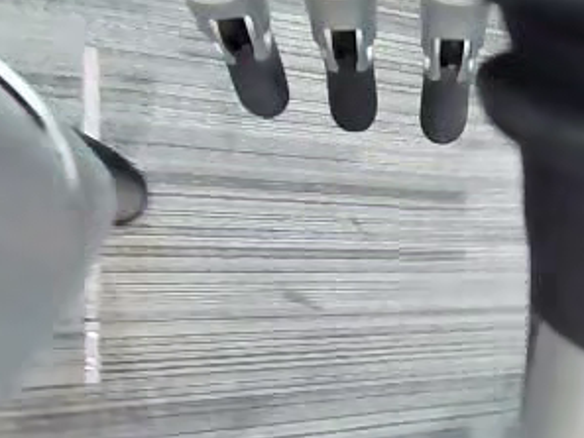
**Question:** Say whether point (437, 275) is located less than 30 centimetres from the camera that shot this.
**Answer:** No.

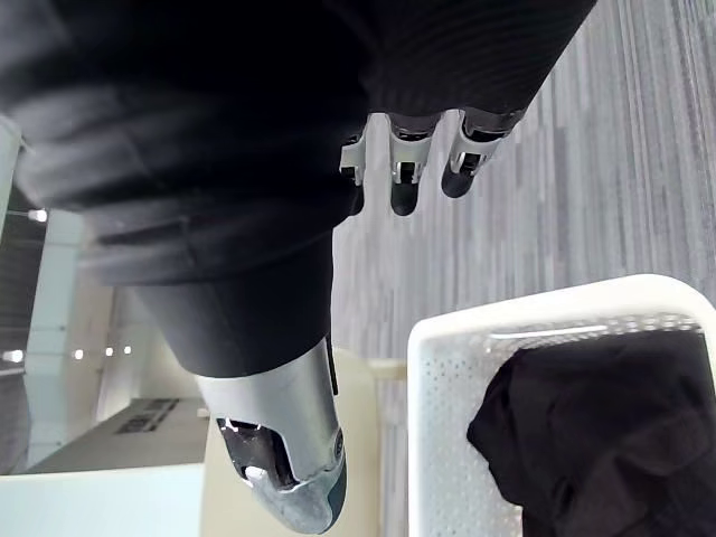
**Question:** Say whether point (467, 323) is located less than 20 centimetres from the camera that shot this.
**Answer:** No.

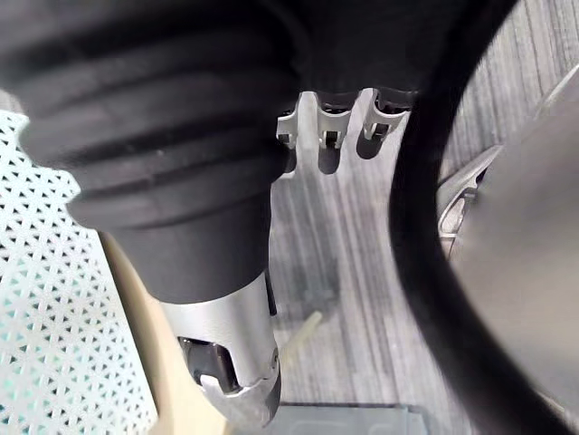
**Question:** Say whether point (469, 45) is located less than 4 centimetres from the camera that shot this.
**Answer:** No.

